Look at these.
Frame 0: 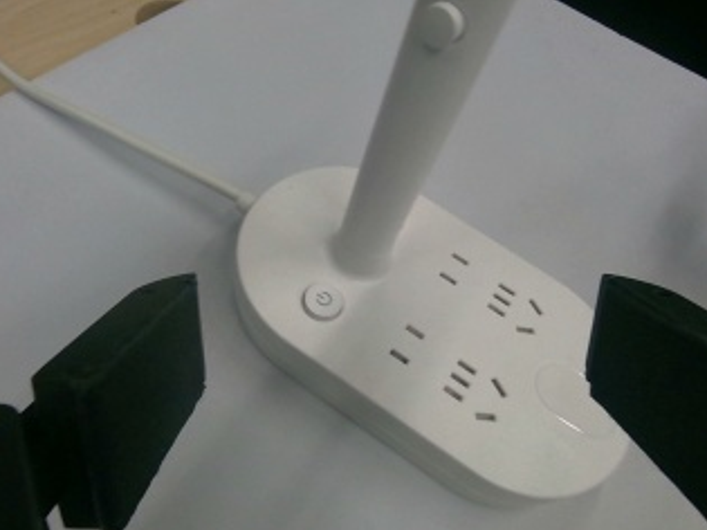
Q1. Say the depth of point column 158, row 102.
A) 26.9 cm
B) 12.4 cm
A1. A

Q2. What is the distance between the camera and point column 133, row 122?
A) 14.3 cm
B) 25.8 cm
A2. B

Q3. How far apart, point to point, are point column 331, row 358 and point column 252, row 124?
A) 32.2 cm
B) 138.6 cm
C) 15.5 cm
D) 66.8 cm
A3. C

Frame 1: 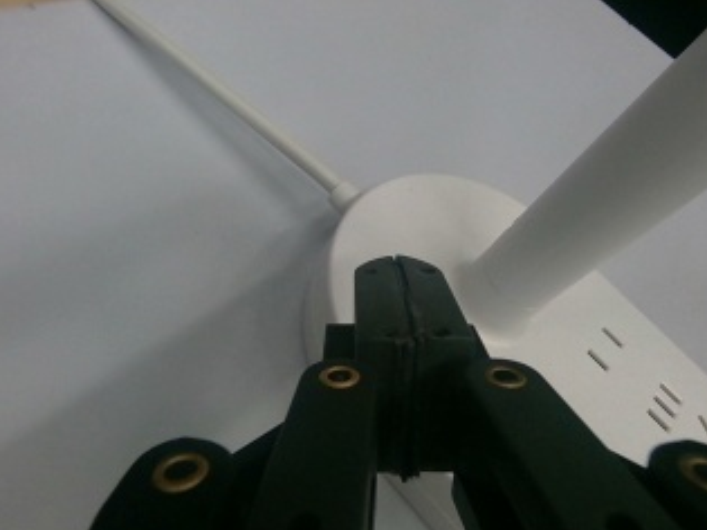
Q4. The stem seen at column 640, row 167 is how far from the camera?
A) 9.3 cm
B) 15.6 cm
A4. A

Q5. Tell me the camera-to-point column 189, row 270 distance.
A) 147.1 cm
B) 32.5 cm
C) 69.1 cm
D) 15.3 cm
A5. D

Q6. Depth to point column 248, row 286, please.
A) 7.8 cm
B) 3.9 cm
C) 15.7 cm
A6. C

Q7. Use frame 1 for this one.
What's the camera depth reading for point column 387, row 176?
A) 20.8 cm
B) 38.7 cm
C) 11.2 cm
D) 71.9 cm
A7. A

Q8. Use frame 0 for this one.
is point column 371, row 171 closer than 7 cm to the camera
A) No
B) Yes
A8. A

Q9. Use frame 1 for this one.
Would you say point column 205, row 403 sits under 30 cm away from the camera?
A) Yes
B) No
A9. A

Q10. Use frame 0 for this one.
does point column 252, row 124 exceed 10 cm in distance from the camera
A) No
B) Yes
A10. B

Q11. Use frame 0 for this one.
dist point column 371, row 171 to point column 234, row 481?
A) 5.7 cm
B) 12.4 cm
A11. B

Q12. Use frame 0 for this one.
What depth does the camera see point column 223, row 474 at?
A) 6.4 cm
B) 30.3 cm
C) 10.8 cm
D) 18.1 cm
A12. D

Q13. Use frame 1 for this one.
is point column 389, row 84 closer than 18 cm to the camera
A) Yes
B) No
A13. B

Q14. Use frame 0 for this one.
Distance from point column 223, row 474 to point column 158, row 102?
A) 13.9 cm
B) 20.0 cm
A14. B

